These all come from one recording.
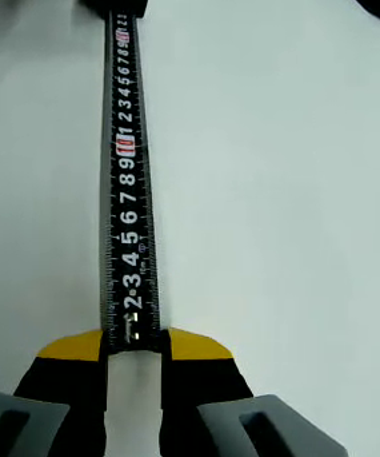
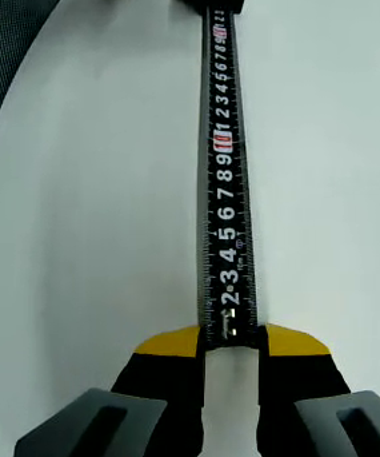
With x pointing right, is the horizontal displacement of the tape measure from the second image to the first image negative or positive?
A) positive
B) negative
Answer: B
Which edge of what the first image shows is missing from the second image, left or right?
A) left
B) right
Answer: B
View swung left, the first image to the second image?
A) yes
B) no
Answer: A
